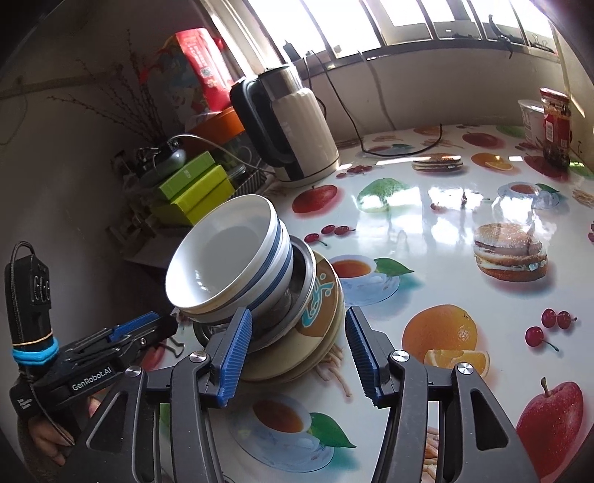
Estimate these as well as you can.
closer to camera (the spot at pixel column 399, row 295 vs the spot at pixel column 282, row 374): The spot at pixel column 282, row 374.
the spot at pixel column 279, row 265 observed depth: 15.1 cm.
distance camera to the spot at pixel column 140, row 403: 4.9 cm.
